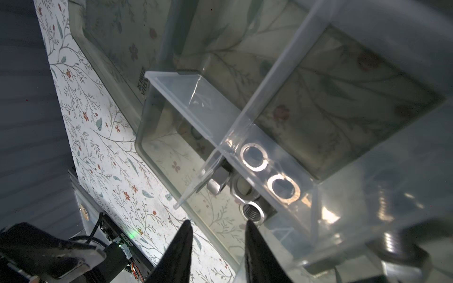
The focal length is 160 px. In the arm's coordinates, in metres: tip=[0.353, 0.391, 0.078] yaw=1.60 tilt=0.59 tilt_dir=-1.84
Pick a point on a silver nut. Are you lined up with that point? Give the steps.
Silver nut: at (400, 275)
Going straight down, the gripper lands at: (254, 177)
Error right in the image ≈ 0.091 m
Error up in the image ≈ -0.015 m
Image right, in the arm's axes = (cos(yaw), sin(yaw)) = (cos(1.60), sin(1.60)) = (-0.029, 1.000)
Image up, in the arm's axes = (-sin(yaw), cos(yaw)) = (-1.000, -0.029)
Move = error right · image right + error up · image up = 0.091 · (-0.029, 1.000) + (-0.015) · (-1.000, -0.029) = (0.012, 0.091) m
New position = tip + move = (0.353, 0.391) + (0.012, 0.091) = (0.365, 0.482) m
Distance to move = √(0.012² + 0.091²) = 0.092 m
Lined up (within 0.02 m)? 0.092 ≥ 0.02, so no
